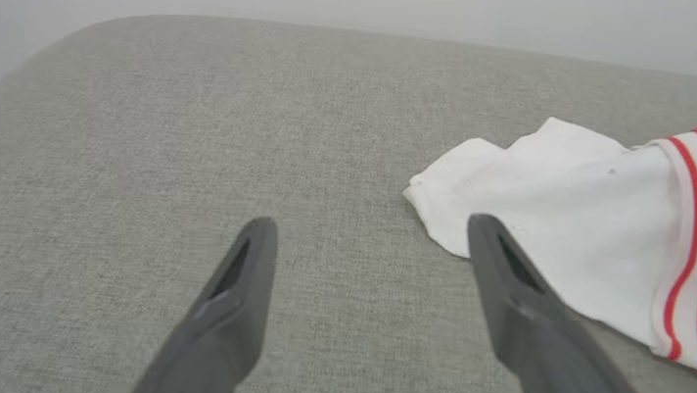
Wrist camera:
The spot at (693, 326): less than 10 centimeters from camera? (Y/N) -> N
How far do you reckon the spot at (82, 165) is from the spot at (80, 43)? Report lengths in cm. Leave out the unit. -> 18.4
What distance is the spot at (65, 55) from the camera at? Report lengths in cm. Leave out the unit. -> 37.5
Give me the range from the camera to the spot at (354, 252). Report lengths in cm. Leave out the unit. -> 21.9
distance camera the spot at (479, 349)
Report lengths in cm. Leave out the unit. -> 18.8
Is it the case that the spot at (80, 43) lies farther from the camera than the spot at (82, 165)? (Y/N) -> Y
